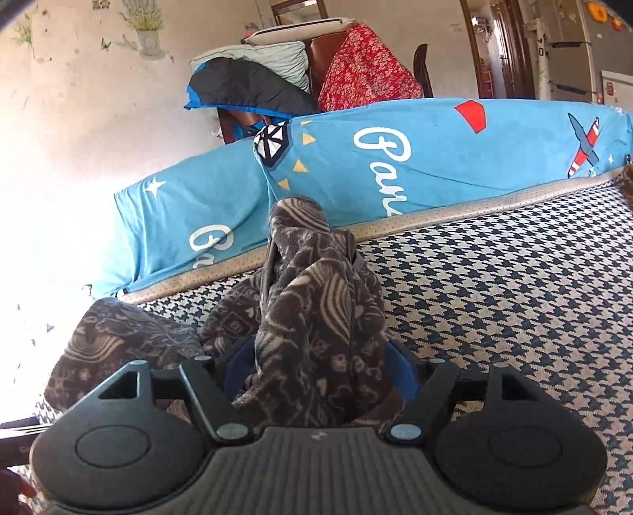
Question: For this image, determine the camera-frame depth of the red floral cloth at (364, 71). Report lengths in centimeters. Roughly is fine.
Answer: 93

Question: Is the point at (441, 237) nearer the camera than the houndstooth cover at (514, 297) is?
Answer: nope

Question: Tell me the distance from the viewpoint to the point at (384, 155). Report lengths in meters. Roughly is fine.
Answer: 0.39

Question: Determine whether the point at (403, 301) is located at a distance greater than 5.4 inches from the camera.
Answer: yep

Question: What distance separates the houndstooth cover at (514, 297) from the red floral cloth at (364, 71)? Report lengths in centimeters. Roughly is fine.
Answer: 104

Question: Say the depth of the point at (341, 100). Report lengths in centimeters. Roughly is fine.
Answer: 110

